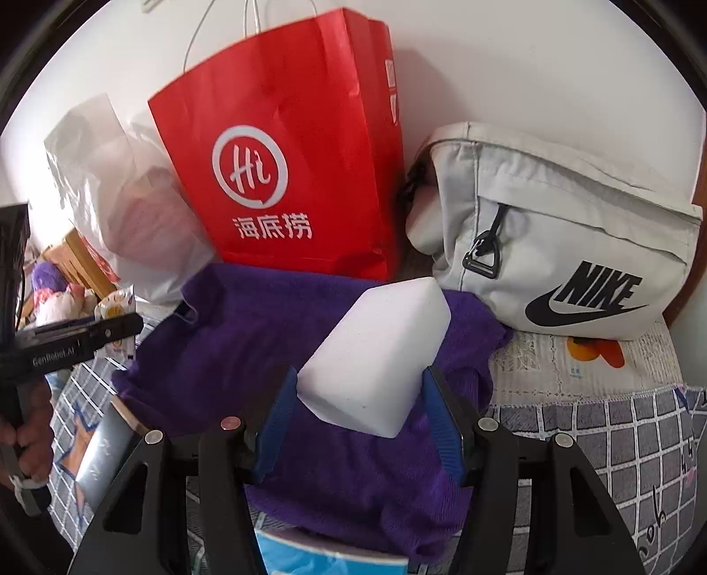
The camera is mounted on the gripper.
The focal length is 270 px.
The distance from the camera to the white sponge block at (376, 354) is 106 mm.
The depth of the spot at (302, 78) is 141 mm.
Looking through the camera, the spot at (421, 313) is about 119 mm away.
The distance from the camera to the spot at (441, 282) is 248 mm.
